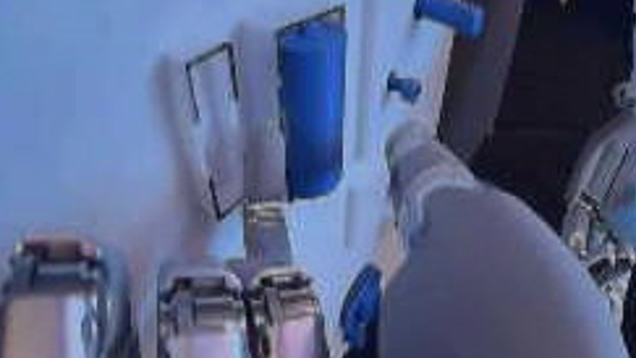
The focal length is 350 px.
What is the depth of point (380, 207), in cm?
29.9
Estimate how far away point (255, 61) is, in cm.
12.3
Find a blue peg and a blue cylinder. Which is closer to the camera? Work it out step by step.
Blue peg: pixel (448, 11), depth: about 20.1 cm
Blue cylinder: pixel (315, 105), depth: about 13.6 cm
Depths: 13.6 < 20.1
Closer: blue cylinder
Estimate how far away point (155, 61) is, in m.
0.10
